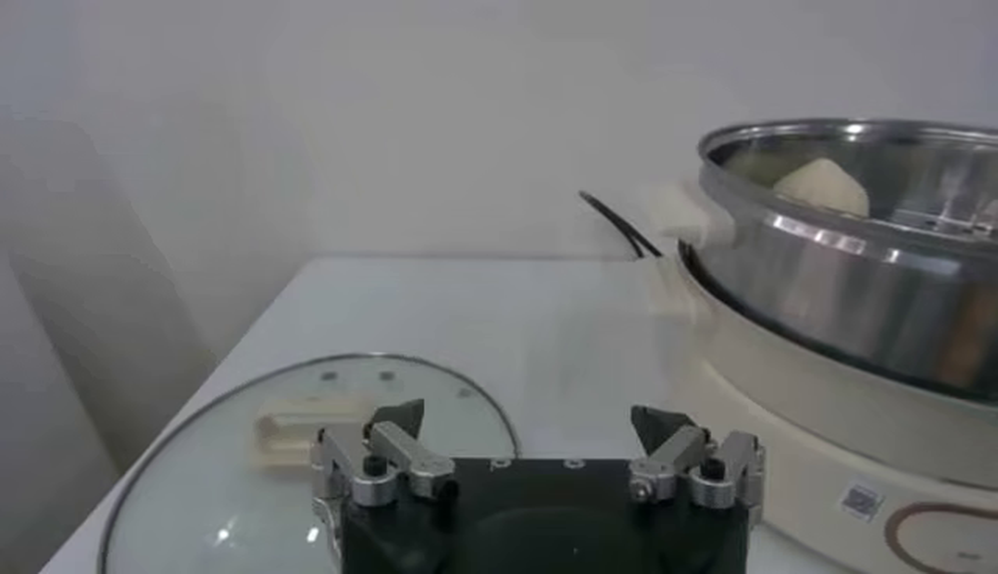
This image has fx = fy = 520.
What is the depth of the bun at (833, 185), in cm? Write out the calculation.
Actual size: about 5.7 cm
Edge pixels: (789, 174), (865, 193)
Size in pixels = sqrt((865 - 789)^2 + (193 - 174)^2) = 78 px
Distance from the camera = focal length * actual size / size in pixels = 520 * 5.7 / 78 = 38.0 cm
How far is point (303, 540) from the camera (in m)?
0.34
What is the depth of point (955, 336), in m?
0.23
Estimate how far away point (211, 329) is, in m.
0.78
